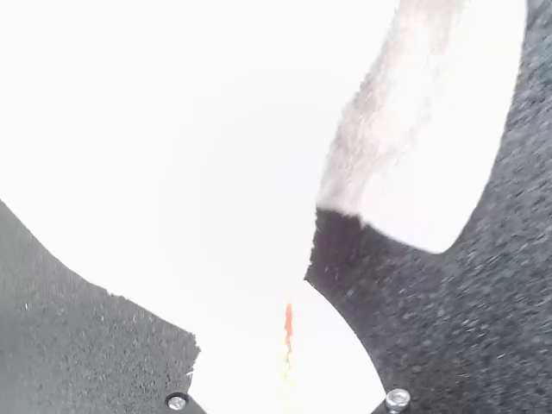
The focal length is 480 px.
How far is the spot at pixel column 528, row 168 from me, looking through this camera? A rough figure will do. Estimated at 0.09m.
Can you tell how far the spot at pixel column 490, row 127 is from the camera? A rough figure will do. Roughly 0.10m.
is the spot at pixel column 413, row 99 closer than 0.2m to the camera Yes.
From this vantage point, how far off is the spot at pixel column 442, row 251? A rough figure will do. It's 0.11m away.
Which is farther from the spot the photo was taken from, the spot at pixel column 84, row 355 or the spot at pixel column 461, row 390? The more distant is the spot at pixel column 84, row 355.
is the spot at pixel column 405, row 194 closer than 0.22m to the camera Yes.
